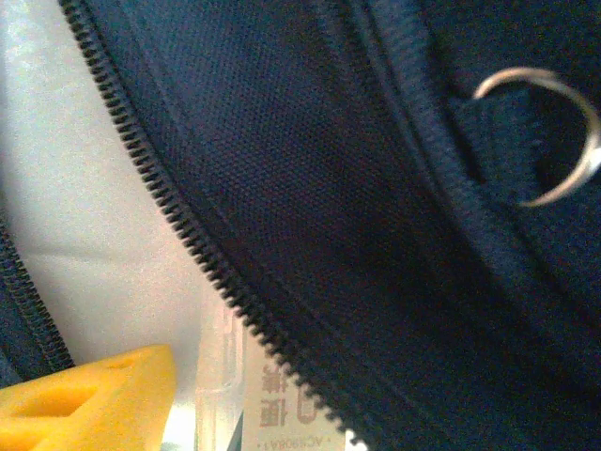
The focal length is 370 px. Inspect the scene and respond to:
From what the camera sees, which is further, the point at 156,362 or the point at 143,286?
the point at 143,286

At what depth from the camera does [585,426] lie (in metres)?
0.061

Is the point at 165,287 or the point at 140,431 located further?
the point at 165,287

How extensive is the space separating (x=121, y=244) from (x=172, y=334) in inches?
1.34

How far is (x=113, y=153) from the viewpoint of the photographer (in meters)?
0.117

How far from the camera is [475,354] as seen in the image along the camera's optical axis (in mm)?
80

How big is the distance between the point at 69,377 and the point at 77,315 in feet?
0.156

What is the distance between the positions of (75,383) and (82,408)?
1.0 cm

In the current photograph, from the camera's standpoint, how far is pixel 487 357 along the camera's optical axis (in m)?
0.079

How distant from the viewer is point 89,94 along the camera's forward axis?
114 mm

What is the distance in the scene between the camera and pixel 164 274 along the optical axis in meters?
0.124

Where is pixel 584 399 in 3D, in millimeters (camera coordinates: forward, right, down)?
(67, 52, 31)

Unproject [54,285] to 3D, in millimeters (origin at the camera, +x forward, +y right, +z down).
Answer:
(112, -75, 18)

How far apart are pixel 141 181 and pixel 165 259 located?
0.088 ft

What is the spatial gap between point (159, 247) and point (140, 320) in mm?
25

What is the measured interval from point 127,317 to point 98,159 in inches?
2.02

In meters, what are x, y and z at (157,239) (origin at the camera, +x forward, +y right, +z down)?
(0.123, -0.047, 0.004)

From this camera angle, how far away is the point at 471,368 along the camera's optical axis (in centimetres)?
7.7

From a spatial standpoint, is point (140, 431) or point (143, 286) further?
point (143, 286)

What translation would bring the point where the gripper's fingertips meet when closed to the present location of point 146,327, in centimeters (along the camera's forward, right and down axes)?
(2.9, -5.2, -0.1)

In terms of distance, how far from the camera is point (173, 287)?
0.408 ft

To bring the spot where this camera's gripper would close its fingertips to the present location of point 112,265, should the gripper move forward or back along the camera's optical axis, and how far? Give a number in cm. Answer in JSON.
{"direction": "forward", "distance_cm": 2.5}

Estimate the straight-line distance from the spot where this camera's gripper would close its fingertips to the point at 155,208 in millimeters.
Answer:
69

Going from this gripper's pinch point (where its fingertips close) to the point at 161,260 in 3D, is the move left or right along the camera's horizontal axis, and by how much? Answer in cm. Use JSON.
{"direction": "left", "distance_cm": 4.7}

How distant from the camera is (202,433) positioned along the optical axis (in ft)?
0.385
